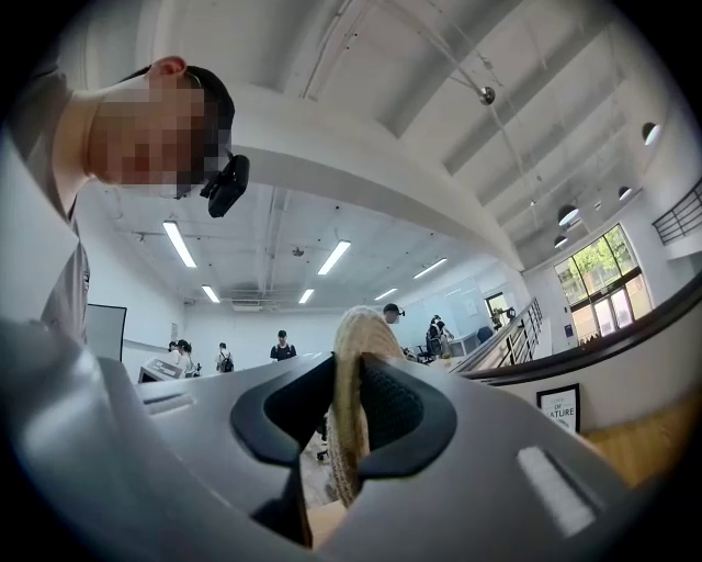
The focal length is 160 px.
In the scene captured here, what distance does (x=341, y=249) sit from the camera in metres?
2.883

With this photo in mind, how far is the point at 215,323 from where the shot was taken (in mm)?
4439

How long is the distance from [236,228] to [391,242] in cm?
377.0

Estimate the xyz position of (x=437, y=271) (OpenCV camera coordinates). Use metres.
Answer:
(3.194, -0.156, 5.643)

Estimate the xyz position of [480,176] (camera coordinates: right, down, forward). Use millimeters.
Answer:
(2923, -2225, 2778)

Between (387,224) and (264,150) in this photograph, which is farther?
(387,224)

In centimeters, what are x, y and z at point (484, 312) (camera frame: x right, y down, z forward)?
(399.4, 108.2, 406.6)

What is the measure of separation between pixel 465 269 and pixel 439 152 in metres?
3.921

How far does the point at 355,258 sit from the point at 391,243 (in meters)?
1.142

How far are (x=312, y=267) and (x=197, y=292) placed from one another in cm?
401.2

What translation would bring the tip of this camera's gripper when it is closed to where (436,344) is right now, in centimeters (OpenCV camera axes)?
(247.0, 189.9, 411.6)

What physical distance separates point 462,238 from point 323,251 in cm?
327.3

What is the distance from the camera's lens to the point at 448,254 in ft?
17.198

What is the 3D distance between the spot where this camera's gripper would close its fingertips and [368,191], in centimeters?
111.6

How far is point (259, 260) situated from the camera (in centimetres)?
371.3

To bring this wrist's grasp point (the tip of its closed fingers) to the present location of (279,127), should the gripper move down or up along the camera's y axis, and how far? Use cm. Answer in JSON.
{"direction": "up", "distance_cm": 97.8}

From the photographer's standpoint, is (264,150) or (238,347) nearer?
(264,150)

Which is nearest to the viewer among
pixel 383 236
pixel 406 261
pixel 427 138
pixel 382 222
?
pixel 427 138

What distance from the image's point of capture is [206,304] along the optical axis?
447.7cm

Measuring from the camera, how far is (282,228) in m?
3.225

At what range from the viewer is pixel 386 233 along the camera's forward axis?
4096mm

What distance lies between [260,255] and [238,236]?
719mm

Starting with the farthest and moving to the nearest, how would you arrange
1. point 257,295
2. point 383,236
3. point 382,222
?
1. point 257,295
2. point 383,236
3. point 382,222

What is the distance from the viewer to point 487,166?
8.308 feet

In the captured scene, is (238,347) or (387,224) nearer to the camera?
(387,224)

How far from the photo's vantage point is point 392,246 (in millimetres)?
4713

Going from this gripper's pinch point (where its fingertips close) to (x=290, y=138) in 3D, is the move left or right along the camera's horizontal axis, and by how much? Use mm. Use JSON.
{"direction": "left", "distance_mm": 342}
